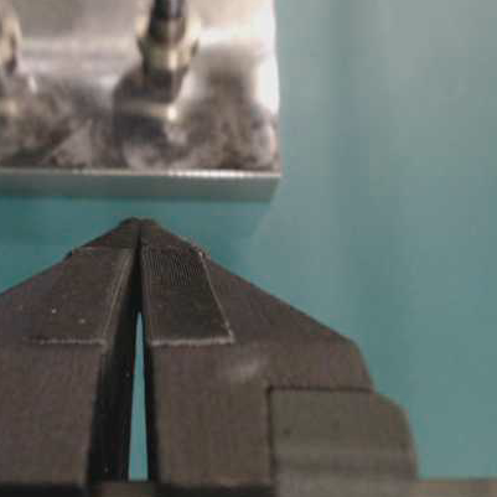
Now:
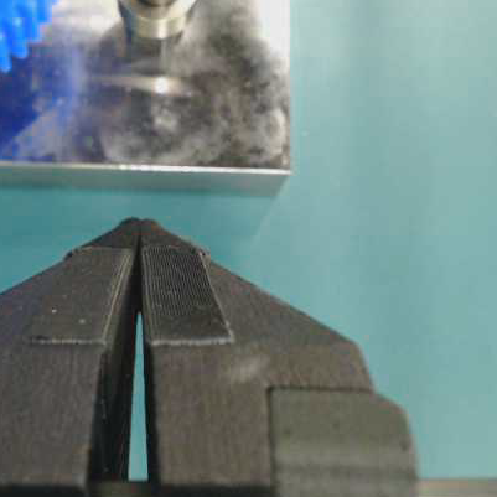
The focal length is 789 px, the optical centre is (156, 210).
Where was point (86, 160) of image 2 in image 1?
[112, 167]
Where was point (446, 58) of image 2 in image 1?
[412, 88]
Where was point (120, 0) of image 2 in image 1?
[138, 38]
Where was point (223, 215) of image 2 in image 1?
[226, 216]
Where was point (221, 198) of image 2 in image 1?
[224, 203]
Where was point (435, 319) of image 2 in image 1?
[408, 300]
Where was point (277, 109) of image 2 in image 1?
[268, 126]
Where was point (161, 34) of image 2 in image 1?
[172, 64]
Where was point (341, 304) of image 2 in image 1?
[327, 289]
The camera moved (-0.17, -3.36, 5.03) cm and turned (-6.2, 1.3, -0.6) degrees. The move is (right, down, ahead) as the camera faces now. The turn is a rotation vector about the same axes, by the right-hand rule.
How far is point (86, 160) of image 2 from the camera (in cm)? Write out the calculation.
Match in image 1: (112, 167)
Lens distortion: small
Without the rotation = (112, 167) rotated by (6.2, -1.3, 0.6) degrees = (94, 80)
Disparity in y = 80 - 160 = -80 px
Pixels from centre = 80 - 210 = -130 px
Depth = (focal length * move down - pixels from centre * move ahead) / disparity = (789 * (-3.36) - (-130) * 5.03) / (-80) = (-2651.04 - (-653.9)) / (-80) = -1997.14 / (-80) = 25.0 cm
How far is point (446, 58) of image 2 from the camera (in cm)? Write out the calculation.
Match in image 1: (412, 88)
Lens distortion: small
Without the rotation = (412, 88) rotated by (6.2, -1.3, 0.6) degrees = (400, 3)
Disparity in y = 3 - 58 = -55 px
Pixels from centre = 3 - 210 = -207 px
Depth = (focal length * move down - pixels from centre * move ahead) / disparity = (789 * (-3.36) - (-207) * 5.03) / (-55) = (-2651.04 - (-1041.21)) / (-55) = -1609.83 / (-55) = 29.3 cm
